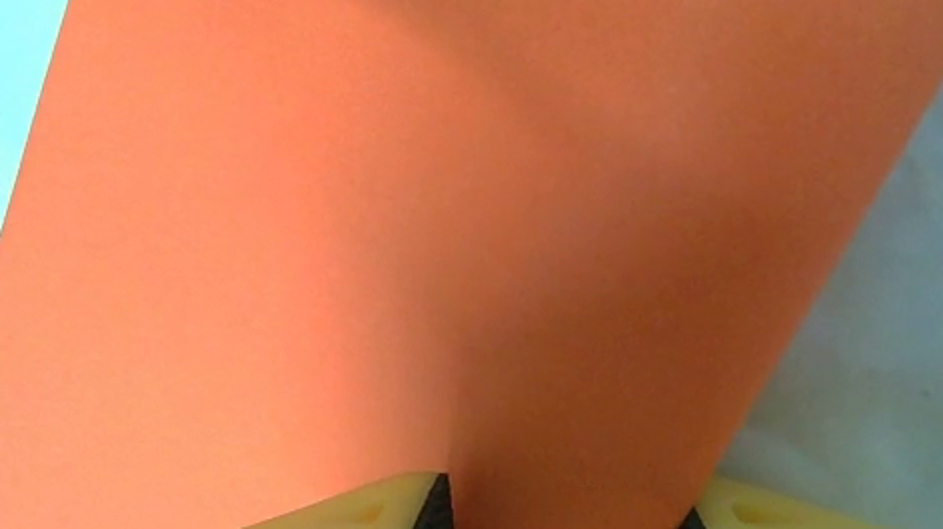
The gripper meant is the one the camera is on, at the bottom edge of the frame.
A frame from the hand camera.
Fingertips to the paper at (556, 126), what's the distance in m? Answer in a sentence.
The separation between the fingertips and the paper at (556, 126) measures 0.046 m.
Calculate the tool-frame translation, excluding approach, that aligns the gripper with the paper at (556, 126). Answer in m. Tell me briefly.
You'd move 0.001 m left and 0.044 m up.
